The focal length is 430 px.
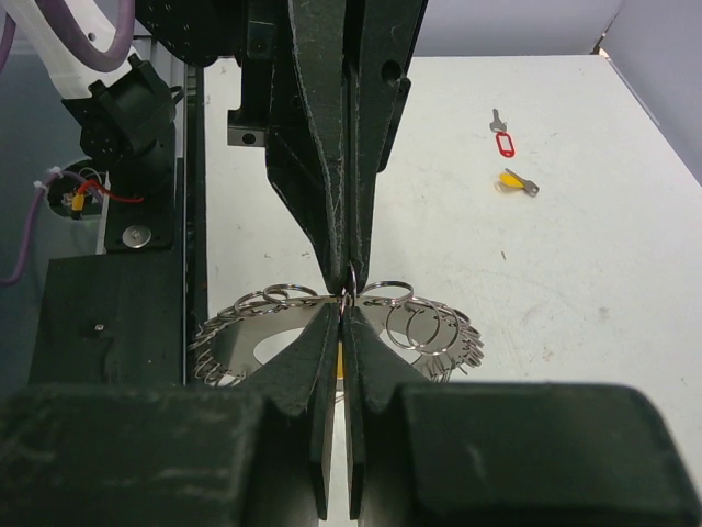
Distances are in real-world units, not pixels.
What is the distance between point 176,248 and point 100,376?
0.484ft

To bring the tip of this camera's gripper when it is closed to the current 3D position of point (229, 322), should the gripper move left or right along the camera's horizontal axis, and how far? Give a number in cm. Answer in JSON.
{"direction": "left", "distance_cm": 4.4}

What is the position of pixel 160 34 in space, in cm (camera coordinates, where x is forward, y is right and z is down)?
(26.5, -11.6, -14.1)

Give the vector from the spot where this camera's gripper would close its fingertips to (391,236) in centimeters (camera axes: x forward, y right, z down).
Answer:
(36.7, 5.3, -4.9)

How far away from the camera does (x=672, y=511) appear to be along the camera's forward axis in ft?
0.093

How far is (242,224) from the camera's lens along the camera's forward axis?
0.501 m

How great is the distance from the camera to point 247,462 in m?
0.035

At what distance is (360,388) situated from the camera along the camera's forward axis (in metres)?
0.079

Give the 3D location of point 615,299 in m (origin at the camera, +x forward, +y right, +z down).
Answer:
(0.506, 0.316, 0.044)

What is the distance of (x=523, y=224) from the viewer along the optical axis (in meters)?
0.549

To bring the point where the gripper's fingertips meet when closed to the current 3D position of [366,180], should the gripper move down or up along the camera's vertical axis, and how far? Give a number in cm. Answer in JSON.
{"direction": "up", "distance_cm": 4.8}

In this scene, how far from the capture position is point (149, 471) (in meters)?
0.030

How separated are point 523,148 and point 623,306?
0.258m

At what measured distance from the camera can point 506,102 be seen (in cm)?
67.4

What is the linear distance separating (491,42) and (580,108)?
200mm

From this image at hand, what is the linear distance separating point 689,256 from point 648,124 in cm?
25.5

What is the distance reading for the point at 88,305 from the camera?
425mm

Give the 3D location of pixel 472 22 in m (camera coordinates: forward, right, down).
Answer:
(0.722, 0.208, -0.404)

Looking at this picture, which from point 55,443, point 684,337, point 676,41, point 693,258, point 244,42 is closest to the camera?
point 55,443

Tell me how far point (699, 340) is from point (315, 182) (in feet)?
1.755

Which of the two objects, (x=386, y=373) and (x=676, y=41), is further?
(x=676, y=41)

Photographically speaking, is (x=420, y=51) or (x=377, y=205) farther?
(x=420, y=51)

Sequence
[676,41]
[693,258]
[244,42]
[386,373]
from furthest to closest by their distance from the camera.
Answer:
1. [676,41]
2. [693,258]
3. [244,42]
4. [386,373]

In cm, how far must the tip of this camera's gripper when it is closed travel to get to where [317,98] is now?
7.6

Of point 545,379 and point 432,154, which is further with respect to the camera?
point 432,154

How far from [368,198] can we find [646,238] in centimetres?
55.8

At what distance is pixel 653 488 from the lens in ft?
0.096
